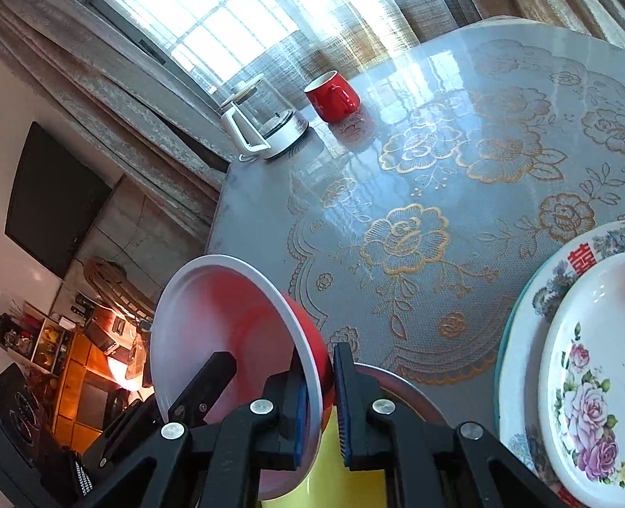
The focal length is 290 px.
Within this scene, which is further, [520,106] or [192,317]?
[520,106]

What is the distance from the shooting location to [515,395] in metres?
0.111

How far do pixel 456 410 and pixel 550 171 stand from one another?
0.780 feet

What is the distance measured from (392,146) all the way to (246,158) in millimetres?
455

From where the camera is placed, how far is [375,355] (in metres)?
0.220

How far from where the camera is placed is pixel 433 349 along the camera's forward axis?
0.634 ft

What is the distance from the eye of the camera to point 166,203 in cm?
113.1

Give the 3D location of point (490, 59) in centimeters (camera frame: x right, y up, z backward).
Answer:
(32.9, 37.5, -37.6)

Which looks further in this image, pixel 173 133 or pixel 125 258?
pixel 125 258

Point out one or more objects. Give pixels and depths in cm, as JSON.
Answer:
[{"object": "yellow bowl", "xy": [341, 504], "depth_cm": 15.0}, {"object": "bench", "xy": [467, 180], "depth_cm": 26.4}]

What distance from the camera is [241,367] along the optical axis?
0.526ft

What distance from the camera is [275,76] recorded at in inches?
34.58

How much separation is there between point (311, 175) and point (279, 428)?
43.1cm

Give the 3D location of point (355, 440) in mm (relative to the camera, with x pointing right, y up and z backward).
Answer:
(11, -49, -65)

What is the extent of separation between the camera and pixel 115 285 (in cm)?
153.4

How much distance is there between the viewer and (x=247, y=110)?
543mm

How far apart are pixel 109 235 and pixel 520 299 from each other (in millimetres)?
1747

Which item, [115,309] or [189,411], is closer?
[189,411]
